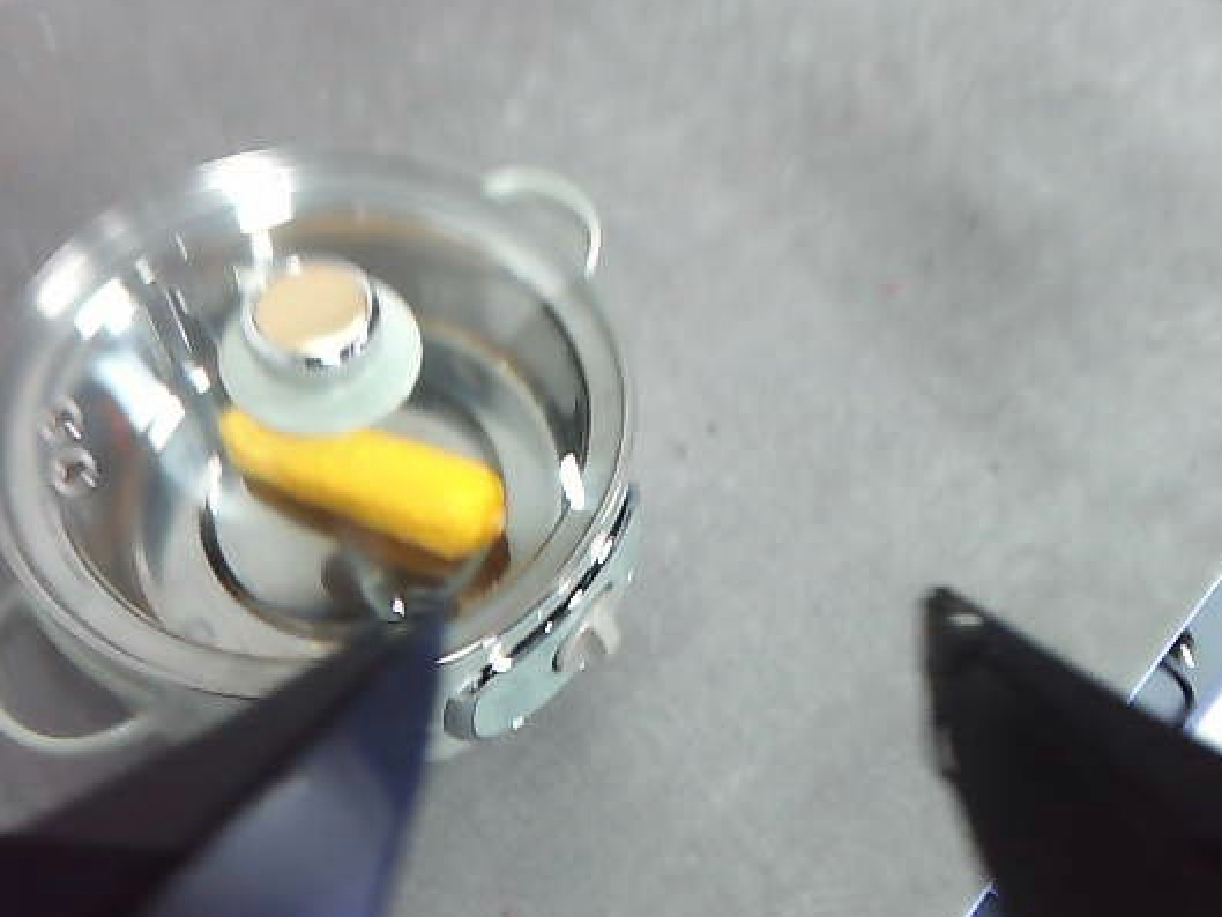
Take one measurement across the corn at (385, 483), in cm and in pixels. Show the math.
Actual size ~ 13.4 cm
Edges: (222, 429), (505, 524)
Size in the image = sqrt((505 - 222)**2 + (524 - 429)**2) = 299 px
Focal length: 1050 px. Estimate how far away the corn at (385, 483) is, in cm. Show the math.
Depth = focal length * actual size / size in the image = 1050 * 13.4 / 299 = 47.1 cm
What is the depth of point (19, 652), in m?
0.48
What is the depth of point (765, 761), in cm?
50.2
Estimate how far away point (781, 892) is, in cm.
47.4
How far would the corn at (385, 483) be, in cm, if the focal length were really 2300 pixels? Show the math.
Depth = focal length * actual size / size in the image = 2300 * 13.4 / 299 = 103.1 cm
